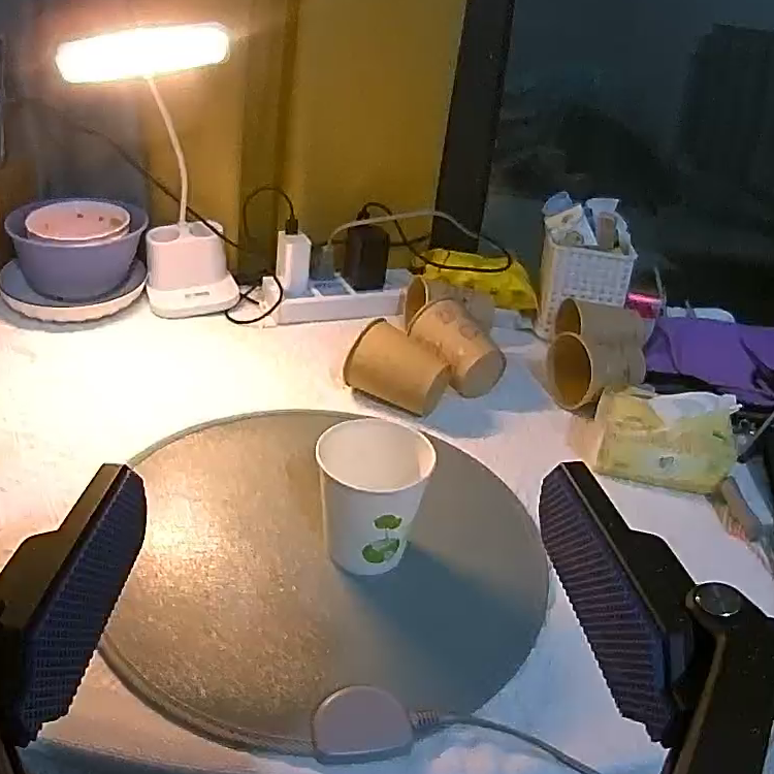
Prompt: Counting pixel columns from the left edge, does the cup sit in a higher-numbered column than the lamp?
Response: Yes

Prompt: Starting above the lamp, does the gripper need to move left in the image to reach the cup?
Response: No

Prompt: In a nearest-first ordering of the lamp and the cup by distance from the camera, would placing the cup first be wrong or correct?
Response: Correct

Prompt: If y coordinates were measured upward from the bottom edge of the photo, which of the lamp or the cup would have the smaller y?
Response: The cup

